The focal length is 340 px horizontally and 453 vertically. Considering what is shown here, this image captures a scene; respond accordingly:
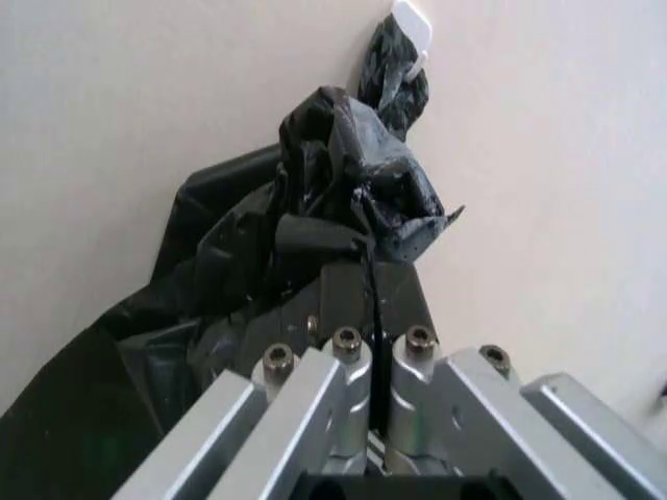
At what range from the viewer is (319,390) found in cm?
7.3

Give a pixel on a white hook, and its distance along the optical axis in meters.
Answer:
[412, 23], 0.330 meters

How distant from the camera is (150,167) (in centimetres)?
28.4

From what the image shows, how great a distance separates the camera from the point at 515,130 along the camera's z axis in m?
0.436

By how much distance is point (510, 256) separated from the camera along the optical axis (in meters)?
0.535

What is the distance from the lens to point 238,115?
0.296 metres

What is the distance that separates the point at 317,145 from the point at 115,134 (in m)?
0.197

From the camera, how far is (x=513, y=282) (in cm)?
56.5

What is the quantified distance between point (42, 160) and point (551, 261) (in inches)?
27.26

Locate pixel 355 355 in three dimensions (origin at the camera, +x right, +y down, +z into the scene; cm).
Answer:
(0.6, 2.1, 9.0)

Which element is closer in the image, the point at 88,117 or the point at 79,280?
the point at 88,117

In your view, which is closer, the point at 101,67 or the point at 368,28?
the point at 101,67

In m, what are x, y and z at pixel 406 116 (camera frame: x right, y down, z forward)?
(0.073, -0.099, 0.327)

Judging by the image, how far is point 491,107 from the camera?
1.335 ft

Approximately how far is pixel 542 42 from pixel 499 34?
7.0 cm

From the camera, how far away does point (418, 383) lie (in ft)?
0.283

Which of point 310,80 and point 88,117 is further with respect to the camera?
point 310,80

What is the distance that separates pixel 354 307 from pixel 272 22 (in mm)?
240
